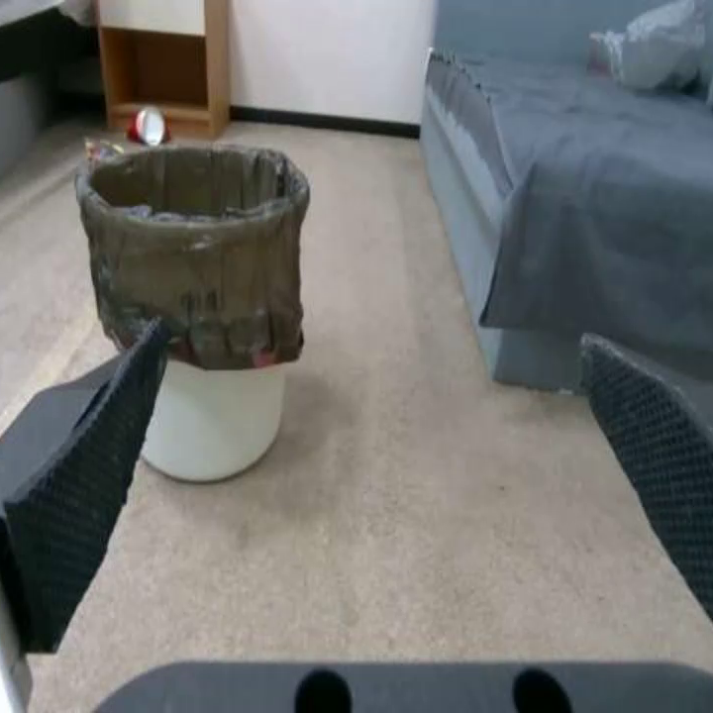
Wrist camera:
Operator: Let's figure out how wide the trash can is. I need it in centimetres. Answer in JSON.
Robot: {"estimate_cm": 21.2}
